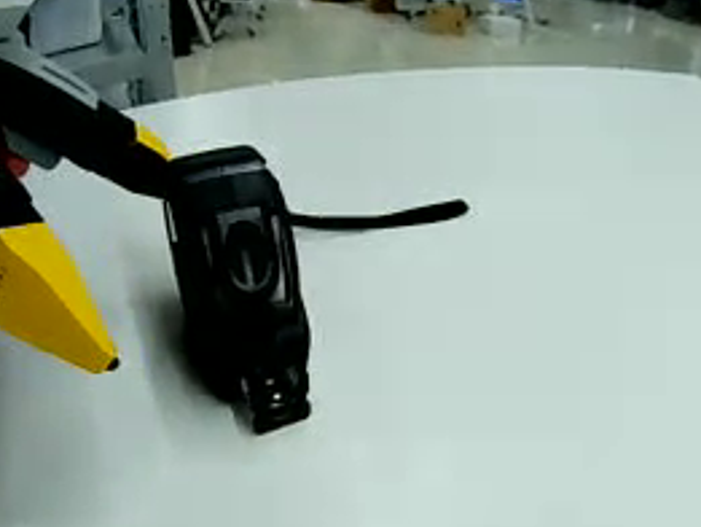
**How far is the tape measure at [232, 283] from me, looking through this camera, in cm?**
20.2 cm

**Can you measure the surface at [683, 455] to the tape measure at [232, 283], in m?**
0.200 m

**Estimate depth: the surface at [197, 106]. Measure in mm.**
547 mm

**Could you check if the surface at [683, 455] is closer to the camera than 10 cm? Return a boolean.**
False

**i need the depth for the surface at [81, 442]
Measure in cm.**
20.4 cm

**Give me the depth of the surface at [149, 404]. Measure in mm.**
224 mm

